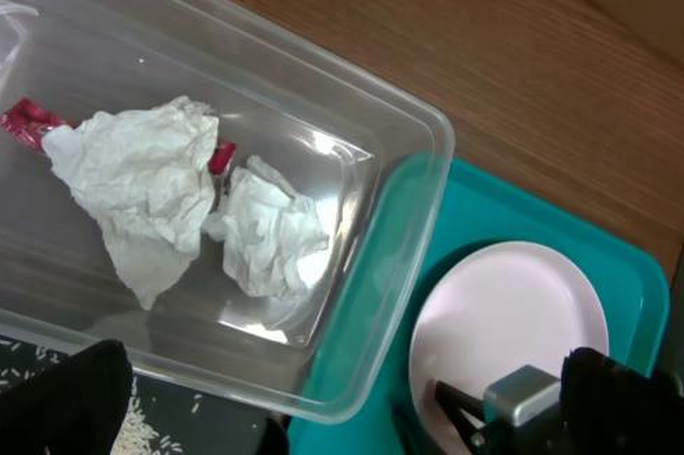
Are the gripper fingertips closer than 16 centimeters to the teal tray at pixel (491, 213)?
No

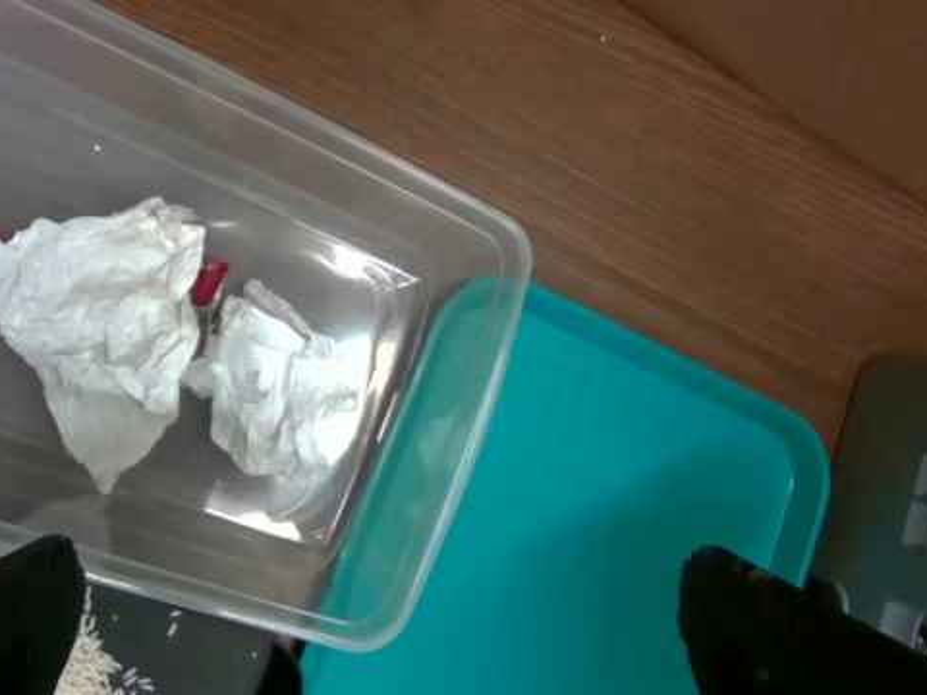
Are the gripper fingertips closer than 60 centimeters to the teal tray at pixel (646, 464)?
Yes

